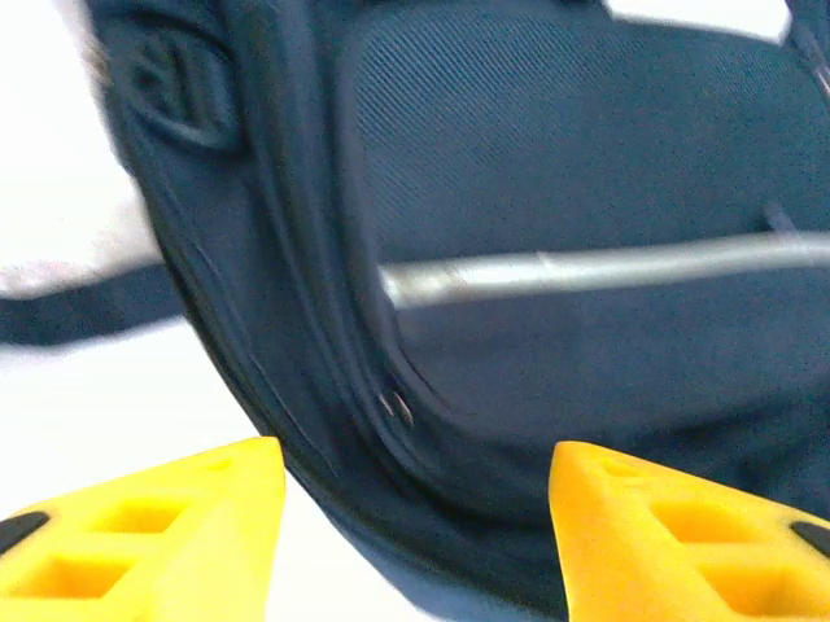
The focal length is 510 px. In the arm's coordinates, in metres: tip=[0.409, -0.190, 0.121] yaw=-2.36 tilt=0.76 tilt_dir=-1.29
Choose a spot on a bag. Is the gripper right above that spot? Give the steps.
Bag: at (468, 233)
Going straight down, the gripper lands at: (334, 432)
Offset right in the image: about 0.036 m
Offset up in the image: about 0.060 m
Image right, in the arm's axes = (cos(yaw), sin(yaw)) = (cos(-2.36), sin(-2.36)) = (-0.710, -0.704)
Image up, in the arm's axes = (-sin(yaw), cos(yaw)) = (0.704, -0.710)
Move = offset right * image right + offset up * image up = 0.036 * (-0.710, -0.704) + 0.060 * (0.704, -0.710) = (0.017, -0.068) m
Goal = tip + move = (0.409, -0.190) + (0.017, -0.068) = (0.426, -0.258) m
Length of the move = sqrt(0.017^2 + (-0.068)^2) = 0.070 m
Lined up (within 0.02 m)? 0.070 >= 0.02, so no
